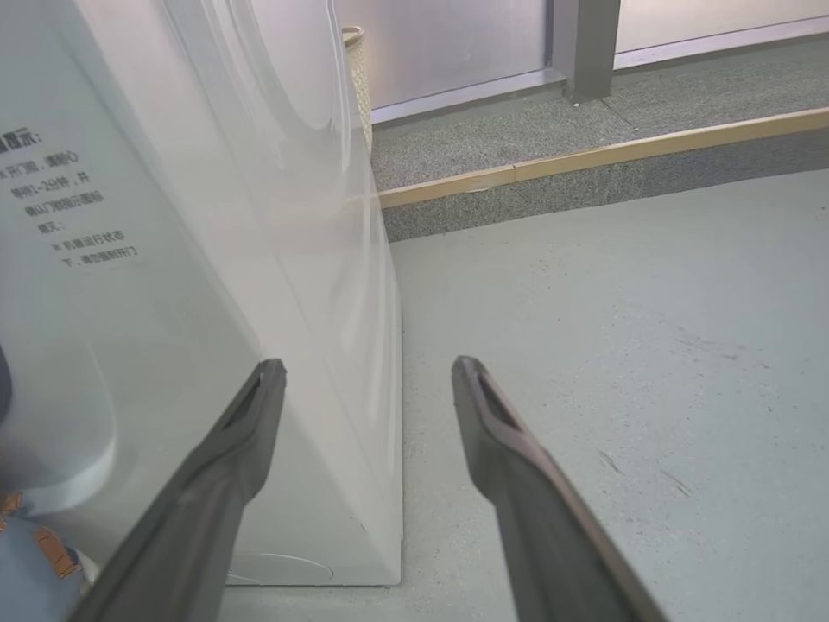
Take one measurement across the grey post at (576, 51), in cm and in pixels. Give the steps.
Actual span ~ 11.8 cm
Opposite edges: (550, 51), (615, 51)
Span in the image = 615 - 550 = 65 px
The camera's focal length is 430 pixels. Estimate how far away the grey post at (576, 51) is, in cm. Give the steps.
Distance = focal length * actual span / span in the image = 430 * 11.8 / 65 = 78.1 cm
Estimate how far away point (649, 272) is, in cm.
60.8
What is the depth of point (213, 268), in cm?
14.7
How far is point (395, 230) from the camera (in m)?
0.778
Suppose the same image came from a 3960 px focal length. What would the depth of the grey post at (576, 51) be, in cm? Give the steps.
Distance = focal length * actual span / span in the image = 3960 * 11.8 / 65 = 718.9 cm
